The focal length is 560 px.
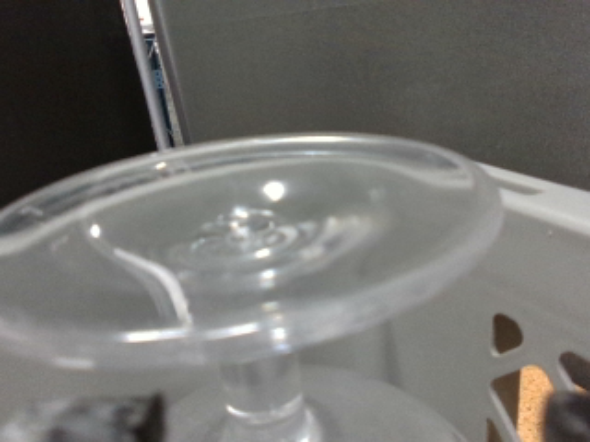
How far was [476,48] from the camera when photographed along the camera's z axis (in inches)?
12.15

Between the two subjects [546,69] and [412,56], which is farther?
[412,56]

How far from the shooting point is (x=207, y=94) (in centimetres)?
63.1

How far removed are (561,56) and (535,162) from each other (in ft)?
0.183

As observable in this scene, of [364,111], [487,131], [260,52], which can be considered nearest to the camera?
[487,131]

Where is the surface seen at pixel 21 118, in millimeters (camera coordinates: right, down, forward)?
(-326, -117, 653)

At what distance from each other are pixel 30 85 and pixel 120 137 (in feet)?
0.385

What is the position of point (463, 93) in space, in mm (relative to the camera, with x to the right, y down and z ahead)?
(91, -73, 325)

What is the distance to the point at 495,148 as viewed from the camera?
0.317 m

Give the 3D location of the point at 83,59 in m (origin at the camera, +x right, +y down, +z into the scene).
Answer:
(-0.264, -0.192, 0.679)

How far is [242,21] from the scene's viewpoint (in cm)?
50.9

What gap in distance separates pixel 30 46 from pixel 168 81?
15.9 cm

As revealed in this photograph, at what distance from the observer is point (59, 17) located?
653mm

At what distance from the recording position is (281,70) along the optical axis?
48.1cm

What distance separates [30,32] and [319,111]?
0.393 metres

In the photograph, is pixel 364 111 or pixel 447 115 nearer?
pixel 447 115

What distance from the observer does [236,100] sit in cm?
57.0

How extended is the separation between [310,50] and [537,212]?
0.339 meters

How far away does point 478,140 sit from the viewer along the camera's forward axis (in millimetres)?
326

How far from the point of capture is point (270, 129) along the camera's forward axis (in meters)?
0.531

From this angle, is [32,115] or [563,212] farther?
[32,115]

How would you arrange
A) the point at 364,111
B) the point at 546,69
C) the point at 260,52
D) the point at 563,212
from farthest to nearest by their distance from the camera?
the point at 260,52 → the point at 364,111 → the point at 546,69 → the point at 563,212

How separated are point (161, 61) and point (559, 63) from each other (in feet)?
1.806
